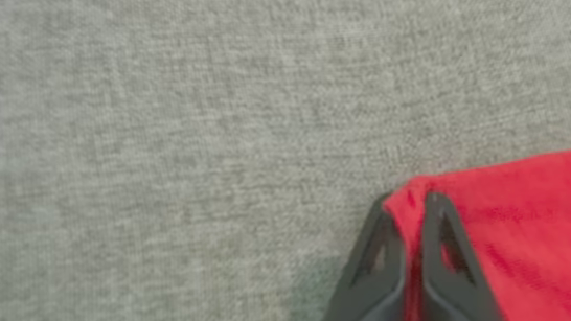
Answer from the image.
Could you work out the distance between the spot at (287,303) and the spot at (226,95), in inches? approx. 1.5in
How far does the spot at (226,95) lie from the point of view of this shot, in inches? approx. 3.7in
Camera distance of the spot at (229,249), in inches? approx. 3.4in
